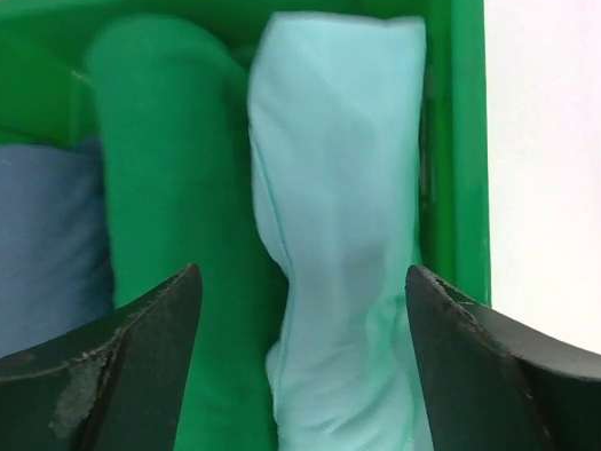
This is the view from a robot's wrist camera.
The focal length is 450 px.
Depth ordering question: the rolled light turquoise t-shirt at x=339, y=176 in front of the spot at pixel x=117, y=364 relative to the camera? Answer yes or no.

no

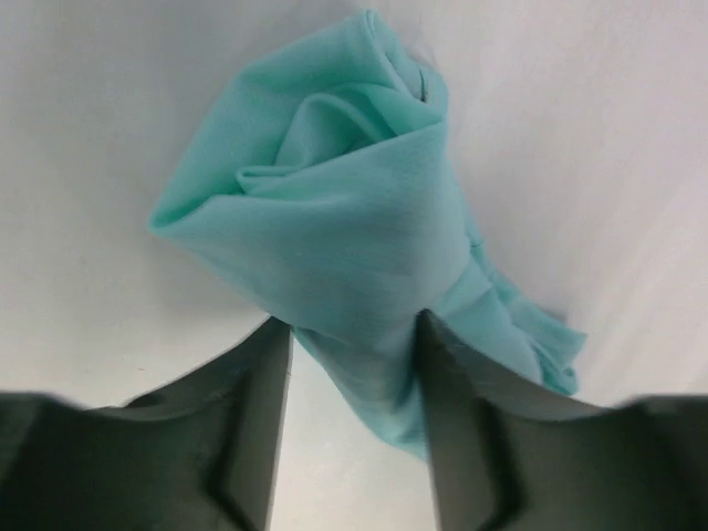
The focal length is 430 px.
Depth ordering question: the spot at pixel x=300, y=125 in front of the spot at pixel x=193, y=291 relative to the camera? Answer yes or no.

yes

